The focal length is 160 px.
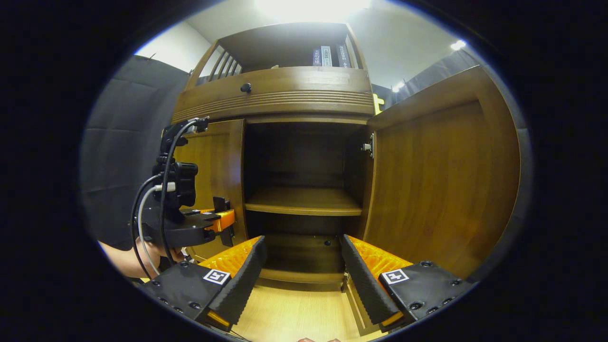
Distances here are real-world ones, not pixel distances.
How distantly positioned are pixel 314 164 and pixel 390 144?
1.423 ft

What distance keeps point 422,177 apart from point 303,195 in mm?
350

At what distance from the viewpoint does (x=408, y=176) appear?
172mm

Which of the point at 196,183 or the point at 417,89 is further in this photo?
the point at 417,89

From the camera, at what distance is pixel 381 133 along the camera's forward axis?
0.816 ft

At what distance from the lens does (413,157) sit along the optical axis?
0.159 metres

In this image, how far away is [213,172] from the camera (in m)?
0.316

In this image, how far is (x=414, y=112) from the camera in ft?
0.466

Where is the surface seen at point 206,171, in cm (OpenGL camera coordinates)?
(-24.1, 0.8, -31.7)

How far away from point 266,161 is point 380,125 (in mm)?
501

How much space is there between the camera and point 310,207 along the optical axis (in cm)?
34.0

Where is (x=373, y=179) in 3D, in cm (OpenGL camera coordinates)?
(13.6, -1.2, -28.3)

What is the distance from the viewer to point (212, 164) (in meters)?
0.315

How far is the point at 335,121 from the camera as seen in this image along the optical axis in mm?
298

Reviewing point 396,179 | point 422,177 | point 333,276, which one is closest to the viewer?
point 422,177

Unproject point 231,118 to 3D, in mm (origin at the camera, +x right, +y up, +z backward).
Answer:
(-173, 152, -307)

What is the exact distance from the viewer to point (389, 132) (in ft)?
0.713

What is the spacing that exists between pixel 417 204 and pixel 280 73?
39.6cm

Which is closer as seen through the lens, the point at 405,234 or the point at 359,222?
the point at 405,234

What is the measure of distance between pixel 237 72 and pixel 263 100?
26.32 inches

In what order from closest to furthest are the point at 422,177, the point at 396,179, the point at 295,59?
the point at 422,177 < the point at 396,179 < the point at 295,59

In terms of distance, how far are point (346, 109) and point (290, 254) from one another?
1.991ft

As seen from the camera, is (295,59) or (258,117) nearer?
(258,117)
